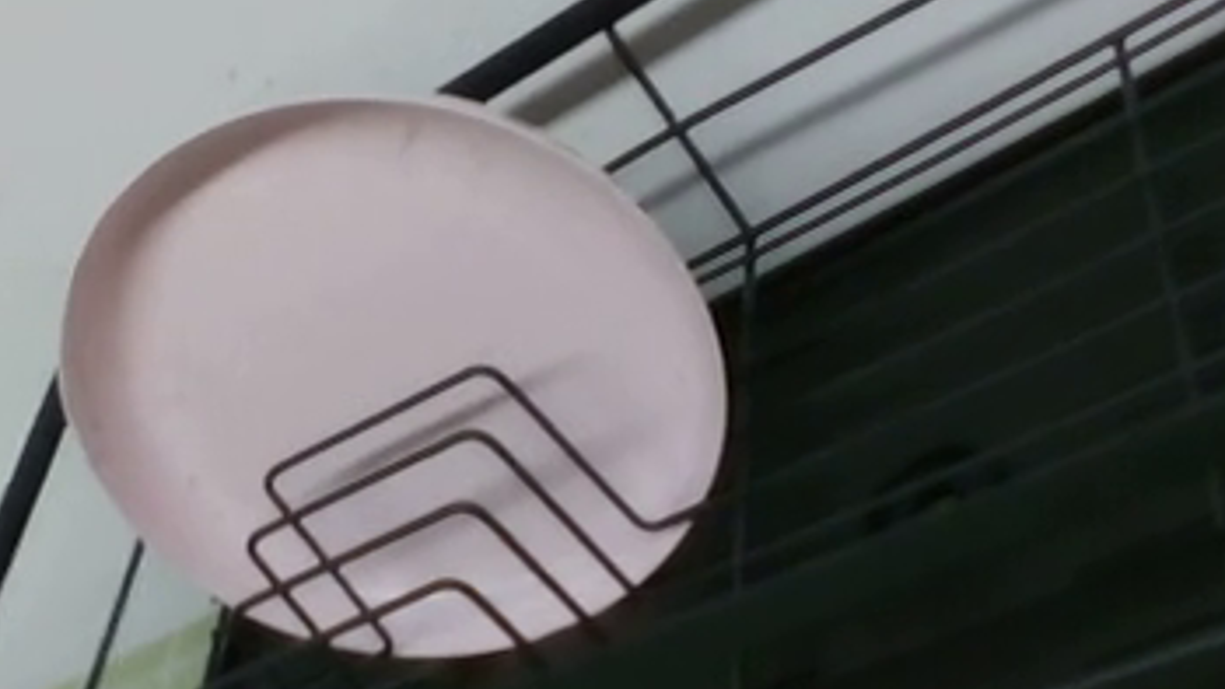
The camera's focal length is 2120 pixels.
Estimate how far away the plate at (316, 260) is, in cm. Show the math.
Actual size ≈ 19.2 cm
Edges: (65, 364), (726, 391)
Apparent size = √((726 - 65)² + (391 - 364)²) = 662 px
Depth = focal length × actual size / apparent size = 2120 × 19.2 / 662 = 61.5 cm
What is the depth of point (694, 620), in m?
0.411
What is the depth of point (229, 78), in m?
0.713
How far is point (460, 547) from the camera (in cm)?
62.7
